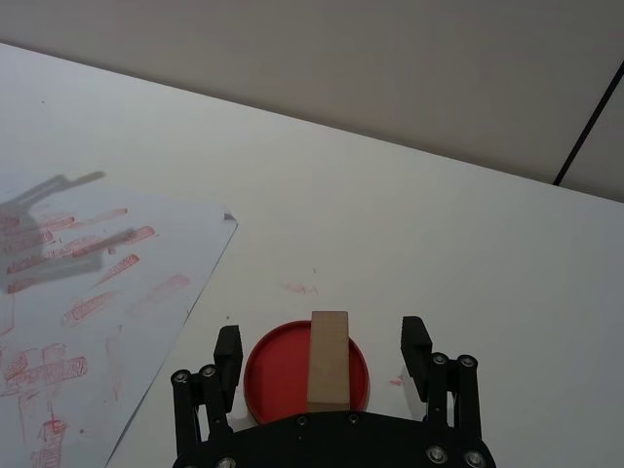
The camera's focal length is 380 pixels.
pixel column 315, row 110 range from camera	16 in.
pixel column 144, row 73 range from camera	17 in.
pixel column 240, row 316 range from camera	10 in.
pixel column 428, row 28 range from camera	12 in.
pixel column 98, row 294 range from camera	10 in.
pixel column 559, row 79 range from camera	12 in.
